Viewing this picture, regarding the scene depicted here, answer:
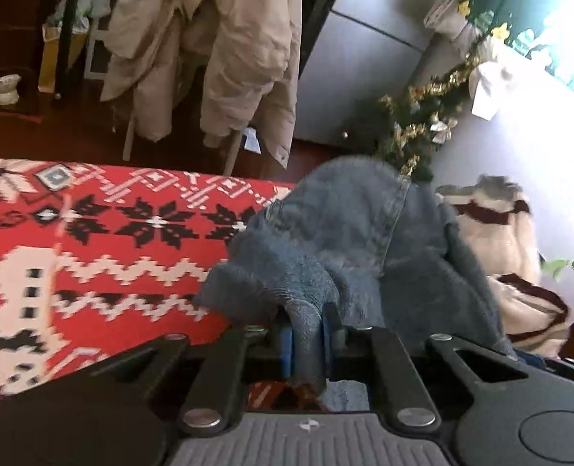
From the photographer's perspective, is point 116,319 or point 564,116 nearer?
point 116,319

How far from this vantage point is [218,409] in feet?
0.204

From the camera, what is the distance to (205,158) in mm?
1262

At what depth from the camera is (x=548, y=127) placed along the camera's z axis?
92.7 centimetres

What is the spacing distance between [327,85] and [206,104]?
67.6 centimetres

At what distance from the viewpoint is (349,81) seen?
4.692 feet

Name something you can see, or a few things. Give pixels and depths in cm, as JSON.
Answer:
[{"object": "beige coat", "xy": [213, 33], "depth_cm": 81.3}, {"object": "red snowflake-patterned blanket", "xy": [42, 253], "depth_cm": 24.0}, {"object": "grey refrigerator", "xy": [359, 33], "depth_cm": 127.8}]

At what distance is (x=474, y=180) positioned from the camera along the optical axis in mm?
1244

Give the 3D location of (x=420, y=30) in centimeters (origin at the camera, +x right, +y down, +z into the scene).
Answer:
(56.2, -87.0, 130.7)

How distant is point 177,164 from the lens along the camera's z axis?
119.3 cm

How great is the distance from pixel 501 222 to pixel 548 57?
3.001 ft

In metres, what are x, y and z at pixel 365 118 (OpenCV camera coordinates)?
(0.338, -0.501, 1.508)

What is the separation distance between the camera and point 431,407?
0.200 feet

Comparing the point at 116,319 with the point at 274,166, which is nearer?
the point at 116,319

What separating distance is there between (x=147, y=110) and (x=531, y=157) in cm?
123.1

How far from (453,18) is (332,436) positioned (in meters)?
1.472

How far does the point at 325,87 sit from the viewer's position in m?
1.430

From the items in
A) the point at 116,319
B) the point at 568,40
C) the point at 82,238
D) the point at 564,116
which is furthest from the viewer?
the point at 564,116
